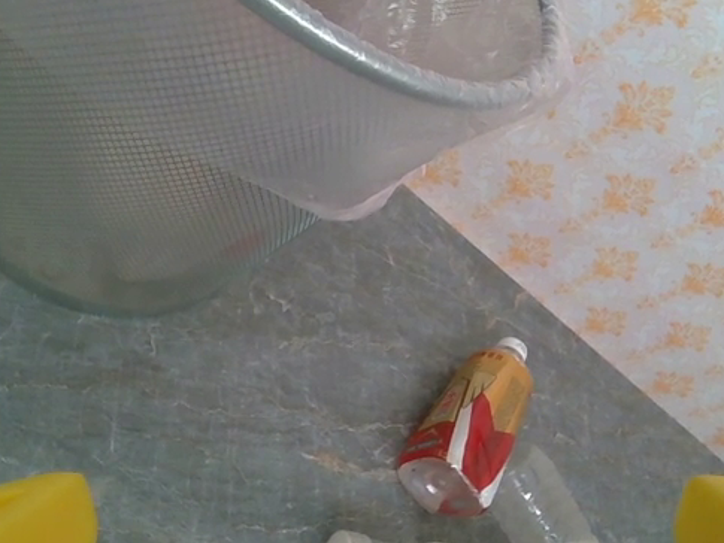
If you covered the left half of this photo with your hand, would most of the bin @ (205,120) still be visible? No
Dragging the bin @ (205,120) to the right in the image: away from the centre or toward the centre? Toward the centre
